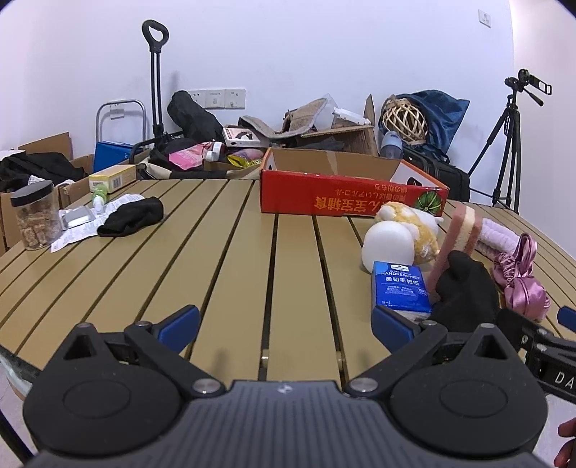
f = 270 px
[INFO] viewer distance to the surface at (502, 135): 1020 mm.
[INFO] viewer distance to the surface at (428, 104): 865 mm.
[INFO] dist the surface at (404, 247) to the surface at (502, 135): 1406 mm.
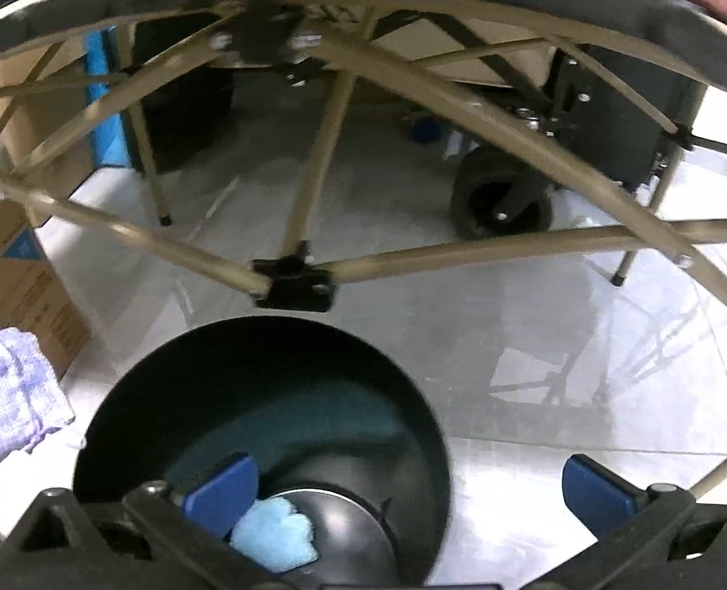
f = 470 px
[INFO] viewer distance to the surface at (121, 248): 789 mm.
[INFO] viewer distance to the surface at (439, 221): 831 mm.
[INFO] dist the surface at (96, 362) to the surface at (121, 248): 258 mm.
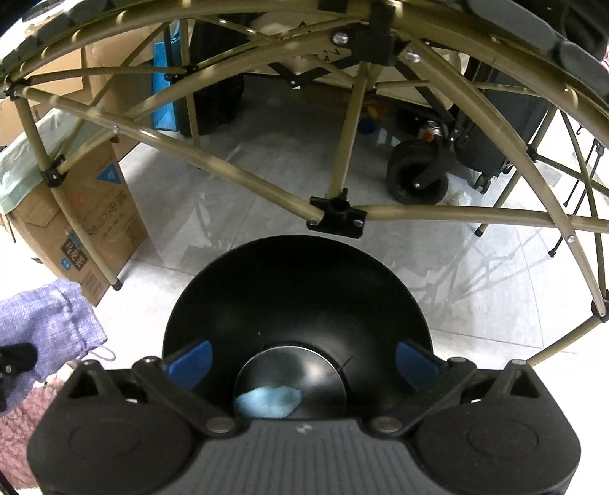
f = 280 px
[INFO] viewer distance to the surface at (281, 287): 316 mm.
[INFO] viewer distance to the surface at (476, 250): 669 mm.
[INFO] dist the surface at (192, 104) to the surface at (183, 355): 697 mm.
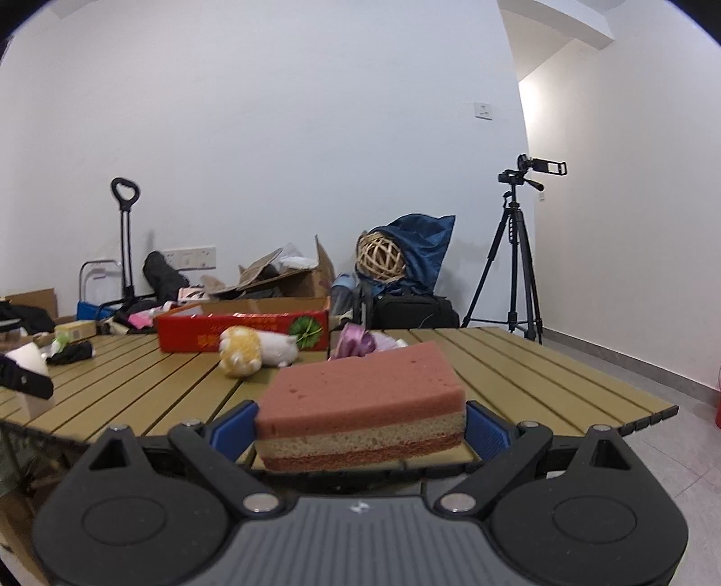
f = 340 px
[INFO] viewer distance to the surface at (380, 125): 1253 mm.
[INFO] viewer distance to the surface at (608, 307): 2036 mm.
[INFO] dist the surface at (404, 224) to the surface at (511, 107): 923 mm.
